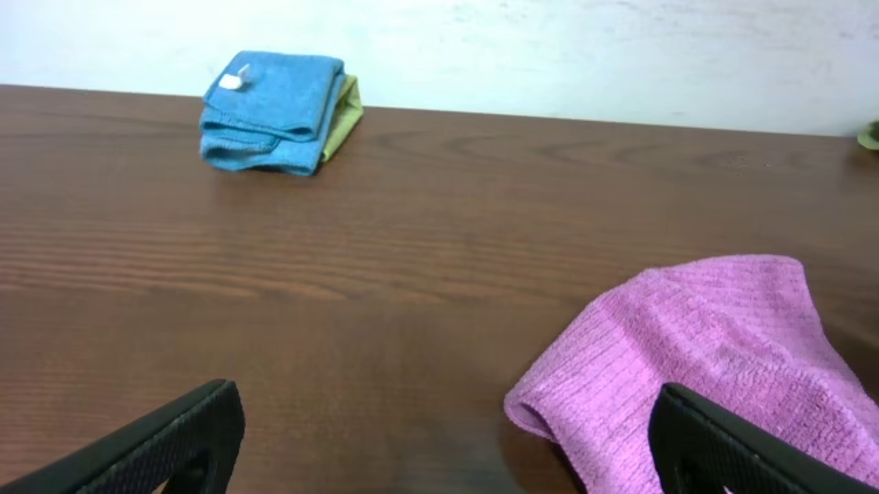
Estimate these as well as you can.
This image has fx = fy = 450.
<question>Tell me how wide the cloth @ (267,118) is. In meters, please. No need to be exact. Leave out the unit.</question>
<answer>0.12</answer>
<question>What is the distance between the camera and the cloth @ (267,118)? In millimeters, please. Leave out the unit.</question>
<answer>434</answer>
